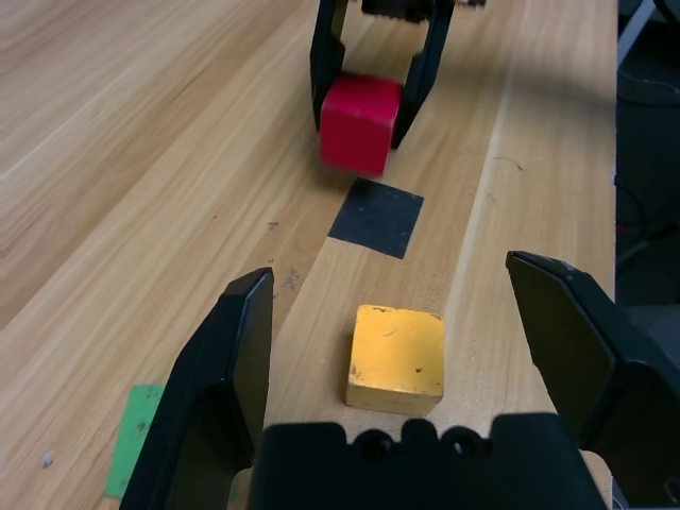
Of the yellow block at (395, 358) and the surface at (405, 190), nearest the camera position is the yellow block at (395, 358).
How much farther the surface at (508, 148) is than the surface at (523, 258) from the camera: 19.6 cm.
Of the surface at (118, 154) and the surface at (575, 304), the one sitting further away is the surface at (118, 154).
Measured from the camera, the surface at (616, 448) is 8.0 cm away.
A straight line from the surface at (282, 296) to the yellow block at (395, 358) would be 8.4 cm long.
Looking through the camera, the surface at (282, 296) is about 23.8 cm away.
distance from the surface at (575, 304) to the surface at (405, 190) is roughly 20.5 cm
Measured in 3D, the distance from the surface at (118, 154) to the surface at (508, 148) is 28.5 cm.
